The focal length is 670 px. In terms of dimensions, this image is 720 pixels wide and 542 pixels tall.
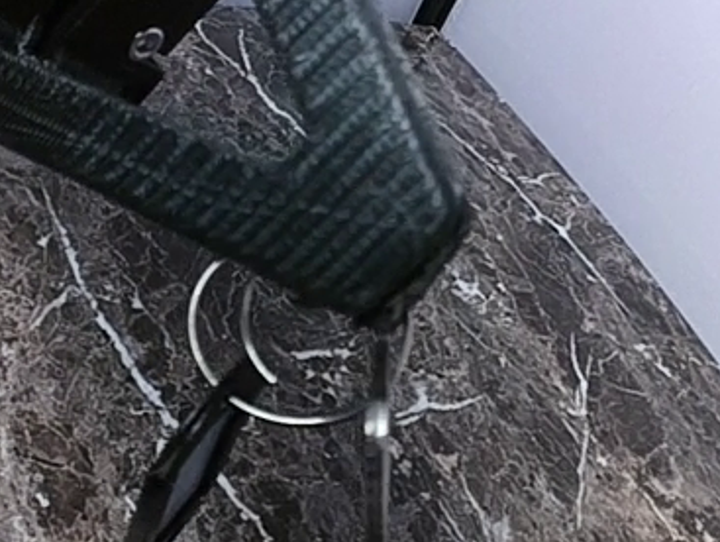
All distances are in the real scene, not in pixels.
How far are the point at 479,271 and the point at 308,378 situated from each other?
0.617ft

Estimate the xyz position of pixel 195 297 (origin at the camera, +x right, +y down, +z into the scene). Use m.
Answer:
(-0.096, 0.016, 0.386)

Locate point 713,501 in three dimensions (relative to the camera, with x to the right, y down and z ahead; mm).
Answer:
(270, 177, 446)

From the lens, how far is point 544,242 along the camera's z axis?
585 mm

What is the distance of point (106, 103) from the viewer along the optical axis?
0.205 ft

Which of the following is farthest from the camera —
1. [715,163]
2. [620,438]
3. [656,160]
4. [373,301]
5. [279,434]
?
[656,160]

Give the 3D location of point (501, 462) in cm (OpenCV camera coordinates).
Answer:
(8.7, 11.8, 39.9)

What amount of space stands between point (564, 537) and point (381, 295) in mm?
375

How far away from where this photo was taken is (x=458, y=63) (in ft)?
2.546

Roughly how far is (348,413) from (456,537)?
0.093 meters

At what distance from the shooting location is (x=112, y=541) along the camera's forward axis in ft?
0.915

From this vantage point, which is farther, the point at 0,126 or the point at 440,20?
the point at 440,20

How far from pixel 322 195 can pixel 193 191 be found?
1.3 cm

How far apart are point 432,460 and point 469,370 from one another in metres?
0.081

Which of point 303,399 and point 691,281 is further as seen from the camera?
point 691,281

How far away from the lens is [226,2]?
65.9 centimetres

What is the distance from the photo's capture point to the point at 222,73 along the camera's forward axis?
56.6 cm

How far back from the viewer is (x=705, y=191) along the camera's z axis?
0.601 metres

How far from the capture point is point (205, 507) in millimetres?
309

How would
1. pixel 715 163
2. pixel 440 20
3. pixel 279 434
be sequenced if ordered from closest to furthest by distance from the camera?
pixel 279 434, pixel 715 163, pixel 440 20

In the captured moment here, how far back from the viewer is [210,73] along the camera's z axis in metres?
0.558

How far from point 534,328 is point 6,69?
0.471 metres

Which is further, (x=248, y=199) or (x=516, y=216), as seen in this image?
(x=516, y=216)
